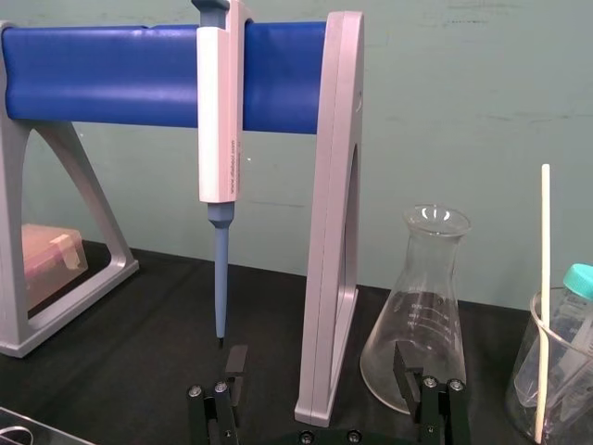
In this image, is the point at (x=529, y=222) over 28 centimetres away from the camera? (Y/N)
Y
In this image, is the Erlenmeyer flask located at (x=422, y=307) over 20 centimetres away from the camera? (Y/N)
Y
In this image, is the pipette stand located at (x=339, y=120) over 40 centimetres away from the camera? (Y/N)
N
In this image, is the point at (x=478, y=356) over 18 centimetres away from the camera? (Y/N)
Y
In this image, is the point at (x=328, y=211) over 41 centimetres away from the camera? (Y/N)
N
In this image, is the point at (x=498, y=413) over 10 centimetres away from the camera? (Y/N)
Y
